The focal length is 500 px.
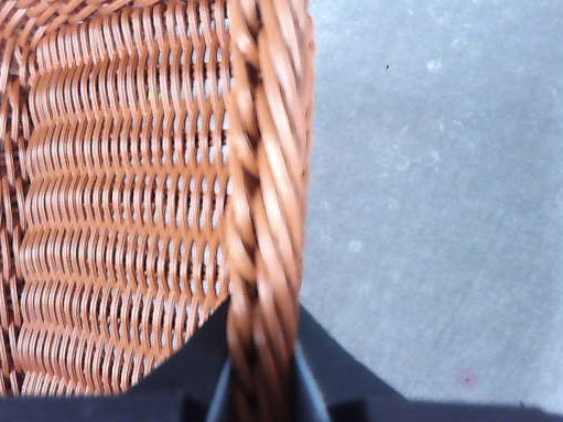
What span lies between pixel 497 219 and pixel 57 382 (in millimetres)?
328

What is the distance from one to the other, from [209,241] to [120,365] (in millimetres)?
65

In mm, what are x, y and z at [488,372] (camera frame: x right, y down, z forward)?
(146, 115, 359)

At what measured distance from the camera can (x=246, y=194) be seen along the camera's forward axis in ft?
0.294

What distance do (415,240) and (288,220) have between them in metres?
0.330

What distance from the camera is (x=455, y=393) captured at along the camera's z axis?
0.358m

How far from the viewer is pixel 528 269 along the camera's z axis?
1.239 ft

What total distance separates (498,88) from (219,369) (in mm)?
419

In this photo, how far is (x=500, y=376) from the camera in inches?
14.04

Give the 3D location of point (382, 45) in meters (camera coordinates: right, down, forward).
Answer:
(0.096, -0.156, 0.472)

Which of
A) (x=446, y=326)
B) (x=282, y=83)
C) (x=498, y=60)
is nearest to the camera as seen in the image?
(x=282, y=83)

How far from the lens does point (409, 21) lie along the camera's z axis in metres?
0.475

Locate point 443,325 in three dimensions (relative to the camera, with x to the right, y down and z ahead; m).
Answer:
(0.120, 0.085, 0.375)

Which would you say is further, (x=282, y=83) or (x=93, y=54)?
(x=93, y=54)

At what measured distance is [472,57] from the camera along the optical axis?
44.8 cm

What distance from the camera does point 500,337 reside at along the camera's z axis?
0.365m

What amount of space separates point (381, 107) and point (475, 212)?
0.124 meters

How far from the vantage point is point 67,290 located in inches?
8.40

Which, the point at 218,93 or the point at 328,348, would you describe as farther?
the point at 218,93

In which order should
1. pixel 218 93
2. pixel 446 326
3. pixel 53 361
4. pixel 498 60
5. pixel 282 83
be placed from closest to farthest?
pixel 282 83 < pixel 218 93 < pixel 53 361 < pixel 446 326 < pixel 498 60

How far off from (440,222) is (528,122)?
113 millimetres

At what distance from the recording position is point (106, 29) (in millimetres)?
209

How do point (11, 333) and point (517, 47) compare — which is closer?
point (11, 333)
